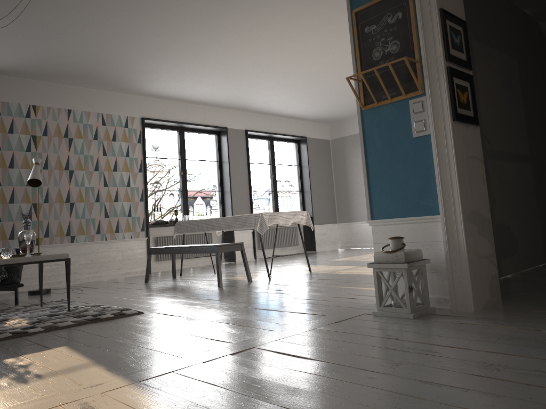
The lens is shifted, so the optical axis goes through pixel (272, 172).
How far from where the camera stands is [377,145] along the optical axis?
11.1 feet

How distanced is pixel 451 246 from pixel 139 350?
1928 mm

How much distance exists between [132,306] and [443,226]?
8.97 feet

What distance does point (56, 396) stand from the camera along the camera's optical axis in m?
1.84

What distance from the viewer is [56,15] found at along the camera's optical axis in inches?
197

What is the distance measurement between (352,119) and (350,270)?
580 centimetres

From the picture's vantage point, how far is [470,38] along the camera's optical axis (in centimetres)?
448

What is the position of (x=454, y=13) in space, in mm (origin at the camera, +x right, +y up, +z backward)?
(1244, 1092, -3232)

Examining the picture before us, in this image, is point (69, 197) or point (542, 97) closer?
point (542, 97)

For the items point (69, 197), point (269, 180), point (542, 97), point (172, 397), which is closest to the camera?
point (172, 397)

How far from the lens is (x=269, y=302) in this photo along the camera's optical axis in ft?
12.5

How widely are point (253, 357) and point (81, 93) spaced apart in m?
6.26

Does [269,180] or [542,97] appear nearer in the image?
[542,97]

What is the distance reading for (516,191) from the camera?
476 cm

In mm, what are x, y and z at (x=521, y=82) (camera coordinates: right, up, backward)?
(2796, 1009, -5315)

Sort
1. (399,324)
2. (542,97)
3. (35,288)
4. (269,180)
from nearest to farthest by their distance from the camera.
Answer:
(399,324) → (542,97) → (35,288) → (269,180)

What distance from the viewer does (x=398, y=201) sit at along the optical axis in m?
3.25

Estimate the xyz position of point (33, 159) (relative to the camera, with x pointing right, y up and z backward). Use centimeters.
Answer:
(-302, 16, -596)

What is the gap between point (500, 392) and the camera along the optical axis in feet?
5.08

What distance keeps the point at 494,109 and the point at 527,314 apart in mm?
2542

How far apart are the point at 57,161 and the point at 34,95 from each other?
1.02 metres

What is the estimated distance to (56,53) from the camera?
236 inches

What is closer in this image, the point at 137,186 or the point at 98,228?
the point at 98,228
